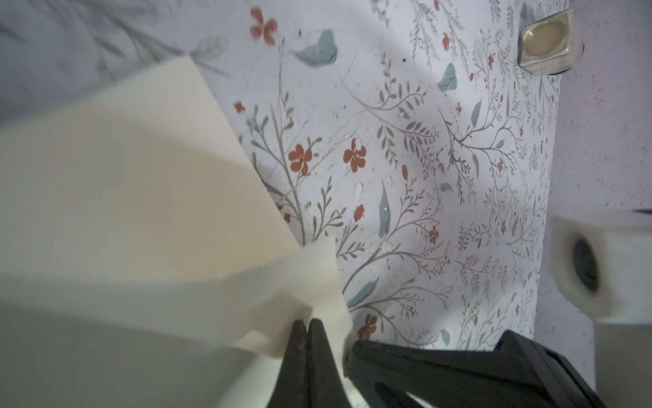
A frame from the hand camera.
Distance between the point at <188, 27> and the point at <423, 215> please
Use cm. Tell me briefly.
Somewhere around 16.8 cm.
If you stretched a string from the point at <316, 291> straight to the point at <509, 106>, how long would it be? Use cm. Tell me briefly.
approx 32.4 cm
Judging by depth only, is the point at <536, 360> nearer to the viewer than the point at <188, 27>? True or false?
False.
